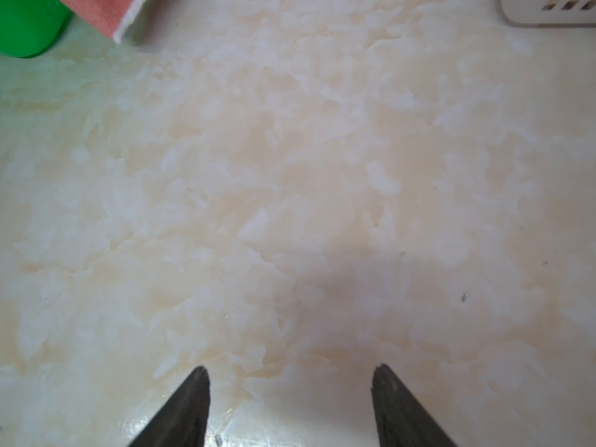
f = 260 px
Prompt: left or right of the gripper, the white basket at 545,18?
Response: It's right for the white basket at 545,18.

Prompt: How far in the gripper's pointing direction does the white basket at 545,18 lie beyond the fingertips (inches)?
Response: About 5.8 in, forward only.

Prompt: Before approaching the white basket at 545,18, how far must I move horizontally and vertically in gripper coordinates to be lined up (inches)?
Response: It's 6.6 in right and 5.1 in up.

